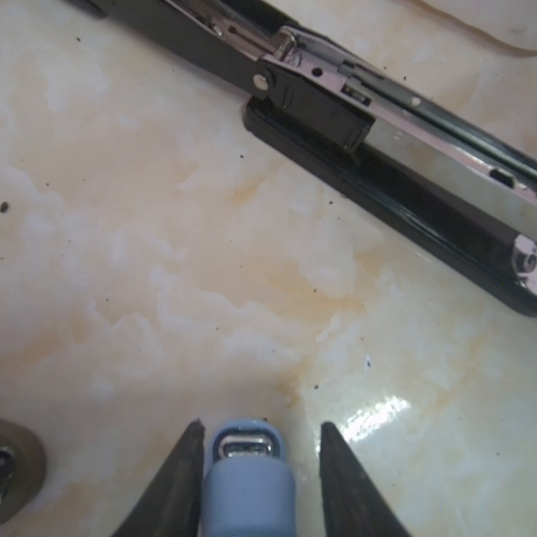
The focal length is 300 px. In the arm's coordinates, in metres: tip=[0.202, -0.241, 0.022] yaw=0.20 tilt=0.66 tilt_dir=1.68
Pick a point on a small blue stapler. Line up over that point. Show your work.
Small blue stapler: pixel (249, 483)
Spot straight below the gripper: (256, 441)
Offset right in the image ≈ -0.004 m
Offset up in the image ≈ -0.003 m
Image right, in the arm's axes = (cos(yaw), sin(yaw)) = (cos(0.20), sin(0.20)) = (0.980, 0.199)
Image up, in the arm's axes = (-sin(yaw), cos(yaw)) = (-0.199, 0.980)
Move = offset right × image right + offset up × image up = -0.004 × (0.980, 0.199) + (-0.003) × (-0.199, 0.980) = (-0.003, -0.004) m
Goal = tip + move = (0.202, -0.241) + (-0.003, -0.004) = (0.199, -0.245) m
Length of the move = √((-0.003)² + (-0.004)²) = 0.005 m
Lined up before the move (within 0.02 m)? 0.005 < 0.02, so yes
